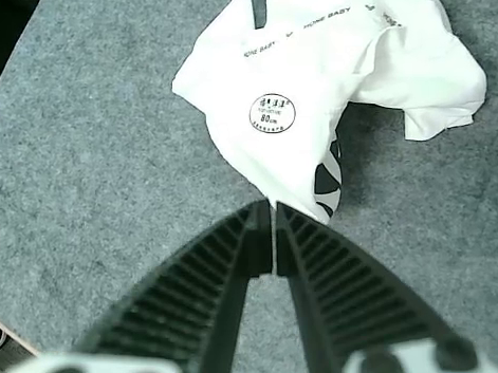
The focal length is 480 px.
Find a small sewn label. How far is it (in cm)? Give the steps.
Pixel: (272, 112)
Opposite edges: (272, 93), (272, 132)
Apparent span = 132 - 93 = 39 px
True span: about 2.2 cm
Depth = focal length * true span / apparent span = 480 * 2.2 / 39 = 27.1 cm
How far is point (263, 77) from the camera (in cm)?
27.0
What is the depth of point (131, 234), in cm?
34.5
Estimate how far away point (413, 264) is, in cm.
29.2
